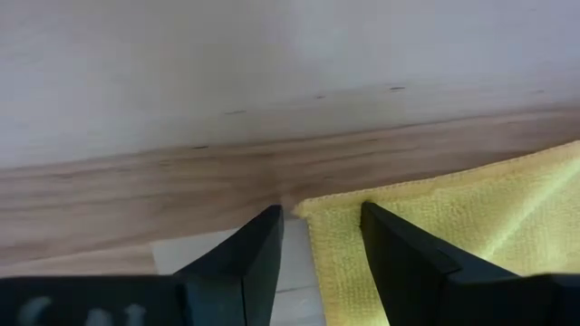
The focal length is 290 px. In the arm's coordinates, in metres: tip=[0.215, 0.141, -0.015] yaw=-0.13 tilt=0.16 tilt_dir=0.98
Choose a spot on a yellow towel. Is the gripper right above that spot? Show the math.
Yellow towel: pixel (500, 207)
Where the gripper would land: (319, 217)
Offset right in the image ~ 0.068 m
Offset up in the image ~ 0.002 m
Image right, in the arm's axes = (cos(yaw), sin(yaw)) = (cos(-0.13), sin(-0.13)) = (0.992, -0.130)
Image up, in the arm's axes = (-sin(yaw), cos(yaw)) = (0.130, 0.992)
Move = offset right * image right + offset up * image up = 0.068 * (0.992, -0.130) + 0.002 * (0.130, 0.992) = (0.068, -0.007) m
New position = tip + move = (0.215, 0.141) + (0.068, -0.007) = (0.283, 0.134) m
Length of the move = sqrt(0.068**2 + (-0.007)**2) = 0.068 m
Lined up (within 0.02 m)? 0.068 >= 0.02, so no
